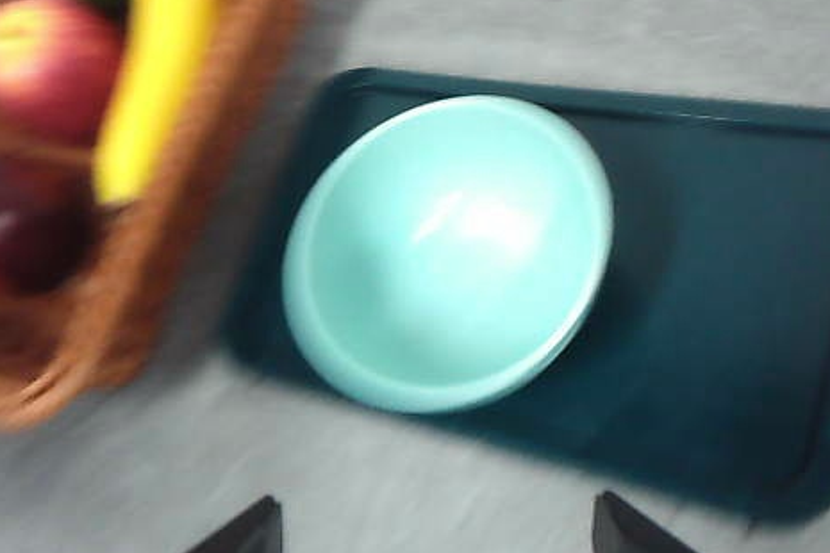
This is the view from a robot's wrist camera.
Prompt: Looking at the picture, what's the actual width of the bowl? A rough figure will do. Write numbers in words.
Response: Thirteen centimetres

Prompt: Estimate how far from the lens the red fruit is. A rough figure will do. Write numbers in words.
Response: Thirty-nine centimetres

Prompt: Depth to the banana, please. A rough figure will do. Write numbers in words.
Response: Thirty-eight centimetres

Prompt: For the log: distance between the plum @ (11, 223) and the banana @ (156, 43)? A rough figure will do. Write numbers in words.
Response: Eleven centimetres

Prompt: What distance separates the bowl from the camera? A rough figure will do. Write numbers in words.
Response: Thirty-five centimetres

